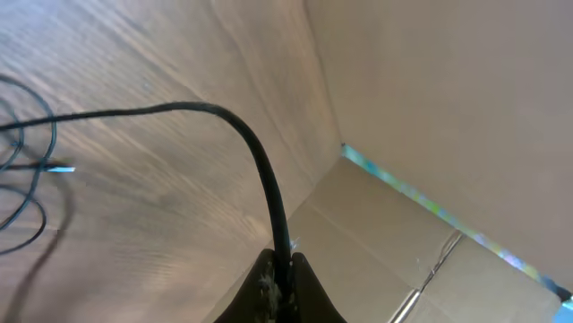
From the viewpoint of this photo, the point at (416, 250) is 856mm away.
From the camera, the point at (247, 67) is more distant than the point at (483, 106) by 77mm.
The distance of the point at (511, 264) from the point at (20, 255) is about 1057mm.
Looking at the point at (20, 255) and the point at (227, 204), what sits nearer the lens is the point at (20, 255).
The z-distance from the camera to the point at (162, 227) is 573mm.
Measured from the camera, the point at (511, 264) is 779mm away.
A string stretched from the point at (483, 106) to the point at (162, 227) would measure 600mm.
